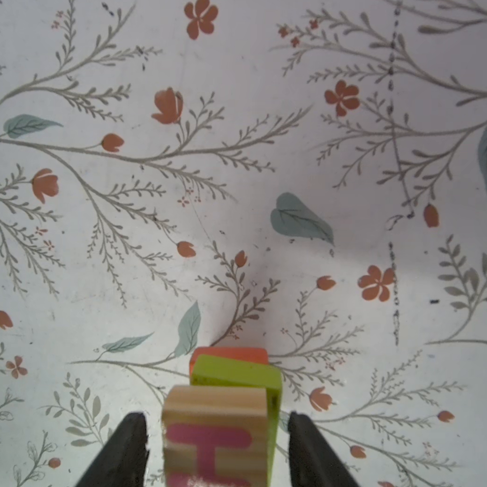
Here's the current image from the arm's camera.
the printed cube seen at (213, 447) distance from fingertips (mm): 7
